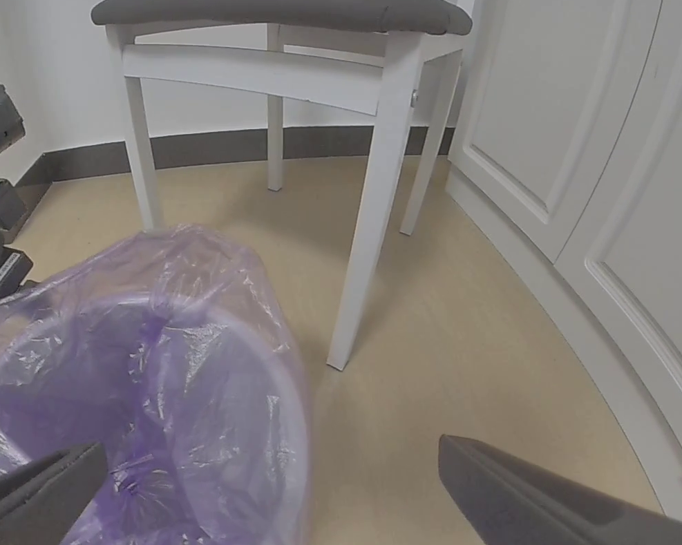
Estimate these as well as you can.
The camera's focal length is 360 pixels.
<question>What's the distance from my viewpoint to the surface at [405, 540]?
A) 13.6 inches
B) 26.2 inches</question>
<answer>A</answer>
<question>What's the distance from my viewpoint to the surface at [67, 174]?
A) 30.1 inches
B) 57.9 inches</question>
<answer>A</answer>
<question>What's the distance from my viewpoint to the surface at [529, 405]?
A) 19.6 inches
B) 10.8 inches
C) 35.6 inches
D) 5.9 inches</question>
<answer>A</answer>
